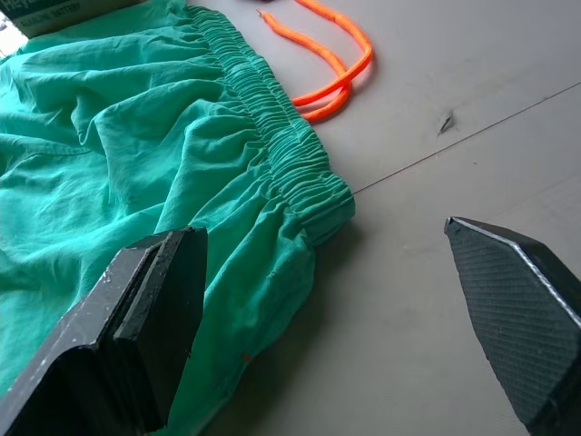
Distance from camera: which is greater, the surface at (x=113, y=164) or the surface at (x=485, y=274)? The surface at (x=113, y=164).
Distance from camera: which is greater, the surface at (x=148, y=18) or the surface at (x=314, y=421)? The surface at (x=148, y=18).
Distance from camera: which is greater, the surface at (x=121, y=20) or the surface at (x=487, y=302)? The surface at (x=121, y=20).
What's the camera depth reading for the surface at (x=111, y=119)? 17.1 centimetres.
